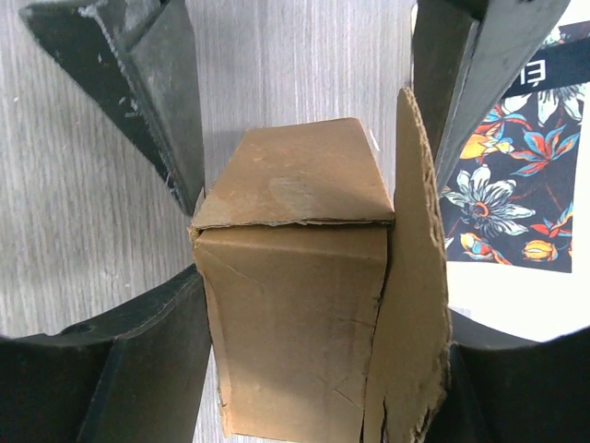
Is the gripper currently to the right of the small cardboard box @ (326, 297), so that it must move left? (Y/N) N
